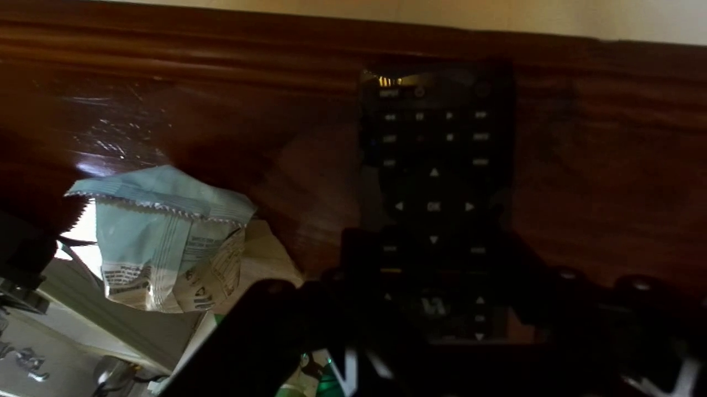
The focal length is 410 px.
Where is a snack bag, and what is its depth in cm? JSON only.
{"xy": [165, 242], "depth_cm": 20.4}
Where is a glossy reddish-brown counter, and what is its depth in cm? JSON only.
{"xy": [597, 165], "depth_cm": 17.5}
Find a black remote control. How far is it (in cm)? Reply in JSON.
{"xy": [434, 138], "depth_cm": 15.6}
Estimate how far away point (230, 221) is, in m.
0.201
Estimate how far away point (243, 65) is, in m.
0.176
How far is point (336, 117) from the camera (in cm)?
18.4
